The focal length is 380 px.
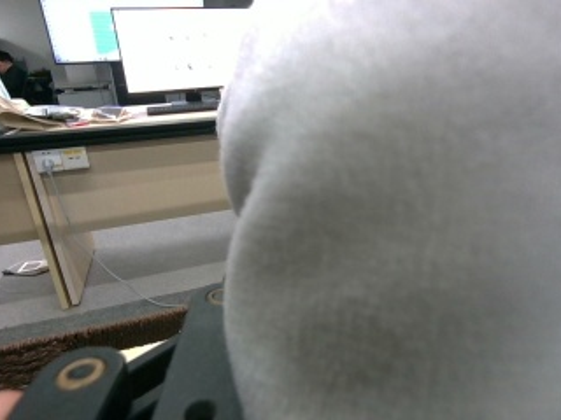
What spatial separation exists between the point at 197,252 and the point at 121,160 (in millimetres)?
732

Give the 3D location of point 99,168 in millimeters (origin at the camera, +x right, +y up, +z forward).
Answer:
(-699, 159, 1485)

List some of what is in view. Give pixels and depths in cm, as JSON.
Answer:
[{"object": "white towel", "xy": [442, 219], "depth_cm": 4.8}]

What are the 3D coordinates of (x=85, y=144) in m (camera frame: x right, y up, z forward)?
(-0.508, 0.171, 1.001)

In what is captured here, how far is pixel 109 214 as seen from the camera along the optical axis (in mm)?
1573

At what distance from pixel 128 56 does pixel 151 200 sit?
2.160ft

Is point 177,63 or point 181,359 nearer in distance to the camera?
point 181,359

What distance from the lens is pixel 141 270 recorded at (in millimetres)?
1919

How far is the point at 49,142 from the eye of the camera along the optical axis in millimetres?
970

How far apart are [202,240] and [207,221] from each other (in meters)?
0.28

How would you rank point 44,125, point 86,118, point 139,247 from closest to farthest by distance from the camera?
point 44,125 < point 86,118 < point 139,247

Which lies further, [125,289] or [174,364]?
[125,289]

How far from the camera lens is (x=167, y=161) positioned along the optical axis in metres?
1.56

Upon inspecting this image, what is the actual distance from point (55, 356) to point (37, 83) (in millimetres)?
4933

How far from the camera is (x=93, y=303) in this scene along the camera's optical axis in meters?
1.67

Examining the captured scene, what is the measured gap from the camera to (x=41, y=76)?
4.24 metres

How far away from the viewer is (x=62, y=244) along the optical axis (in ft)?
5.19

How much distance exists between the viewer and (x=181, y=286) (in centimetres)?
177.5
